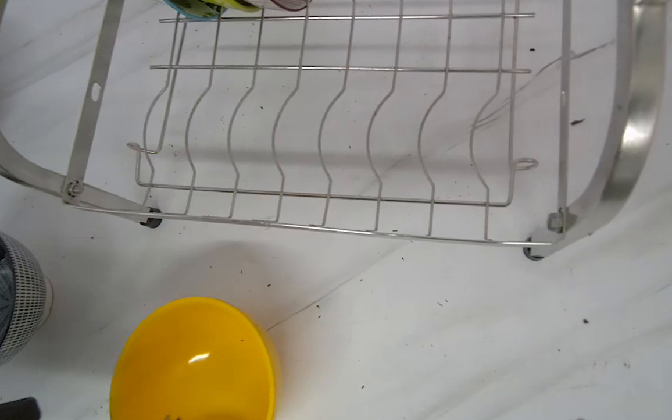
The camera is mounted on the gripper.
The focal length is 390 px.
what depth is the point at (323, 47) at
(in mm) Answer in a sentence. From where the picture was taken, the point at (323, 47) is about 339 mm away.
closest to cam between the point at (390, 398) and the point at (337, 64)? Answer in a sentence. Looking at the point at (390, 398) and the point at (337, 64), what sits nearer the lens is the point at (390, 398).
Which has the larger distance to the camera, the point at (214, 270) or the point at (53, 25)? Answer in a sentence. Comparing the point at (214, 270) with the point at (53, 25), the object at greater depth is the point at (53, 25).
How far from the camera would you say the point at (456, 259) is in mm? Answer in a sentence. Along the camera's viewing axis, the point at (456, 259) is 277 mm out.
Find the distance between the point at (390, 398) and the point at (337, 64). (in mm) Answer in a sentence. Measured in 3D, the distance from the point at (390, 398) to the point at (337, 64) is 250 mm.
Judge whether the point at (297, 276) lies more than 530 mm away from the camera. no
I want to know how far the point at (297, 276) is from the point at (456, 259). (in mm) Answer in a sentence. The direct distance between the point at (297, 276) and the point at (456, 259) works out to 121 mm.
